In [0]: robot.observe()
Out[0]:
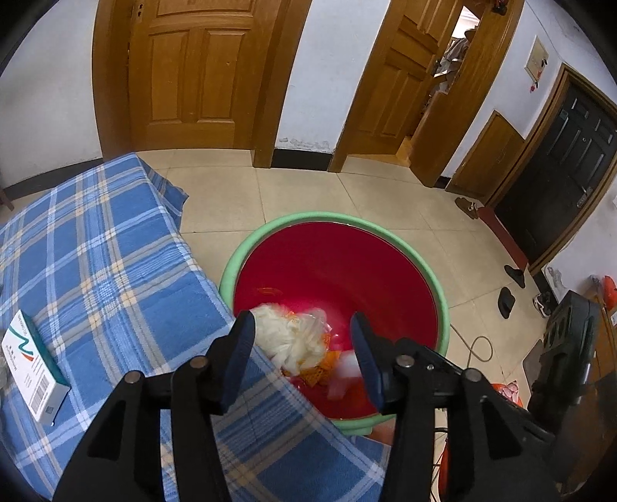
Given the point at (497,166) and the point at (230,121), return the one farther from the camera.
The point at (497,166)
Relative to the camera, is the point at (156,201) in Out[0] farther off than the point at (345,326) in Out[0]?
No
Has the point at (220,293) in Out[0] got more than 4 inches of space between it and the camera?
Yes
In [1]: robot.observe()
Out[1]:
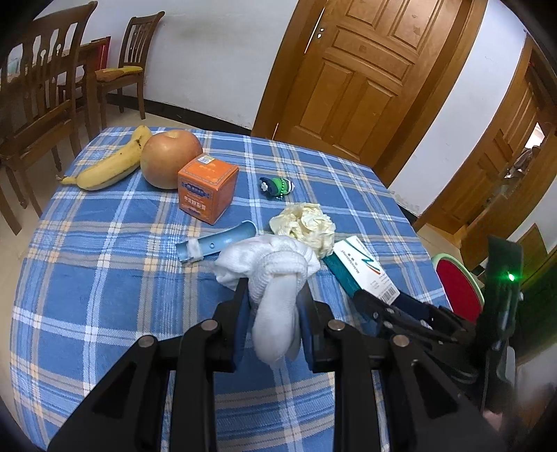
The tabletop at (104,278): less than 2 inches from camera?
No
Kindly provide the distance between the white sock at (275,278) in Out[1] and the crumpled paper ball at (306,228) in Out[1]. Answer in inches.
3.5 inches
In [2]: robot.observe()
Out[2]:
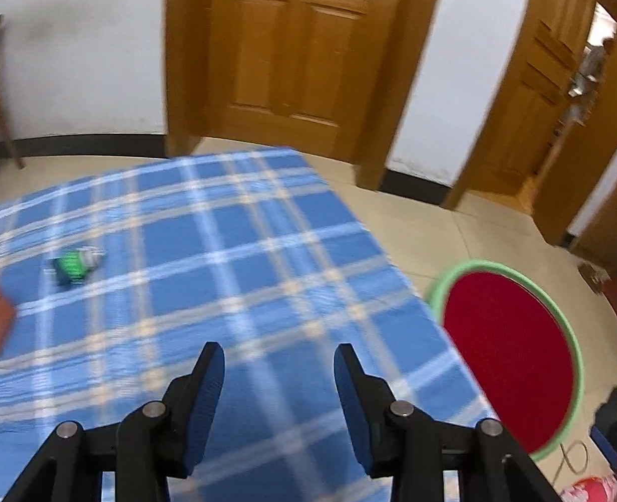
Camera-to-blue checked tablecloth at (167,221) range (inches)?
10.1 inches
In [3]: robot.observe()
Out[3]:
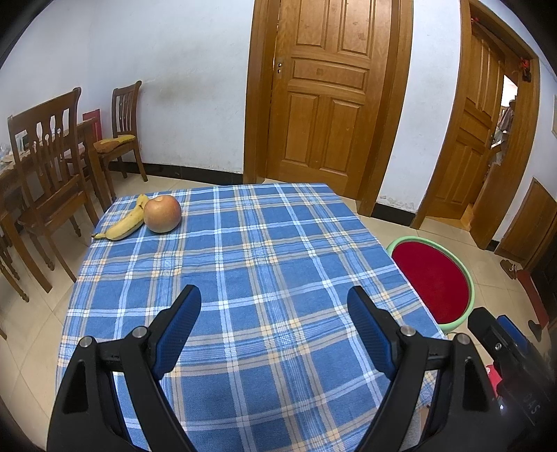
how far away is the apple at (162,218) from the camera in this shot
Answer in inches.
12.8 inches
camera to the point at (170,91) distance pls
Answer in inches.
48.2 inches
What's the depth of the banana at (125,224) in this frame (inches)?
12.7 inches
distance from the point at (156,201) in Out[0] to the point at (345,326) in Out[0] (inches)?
14.9 inches
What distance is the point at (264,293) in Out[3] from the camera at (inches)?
11.1 inches
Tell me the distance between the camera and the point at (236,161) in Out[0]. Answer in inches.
48.7 inches
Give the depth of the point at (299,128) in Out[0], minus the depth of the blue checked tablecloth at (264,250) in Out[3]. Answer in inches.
30.1 inches
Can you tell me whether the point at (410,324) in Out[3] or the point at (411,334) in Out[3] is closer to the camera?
The point at (411,334) in Out[3]
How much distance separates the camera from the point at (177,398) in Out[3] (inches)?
6.1 inches
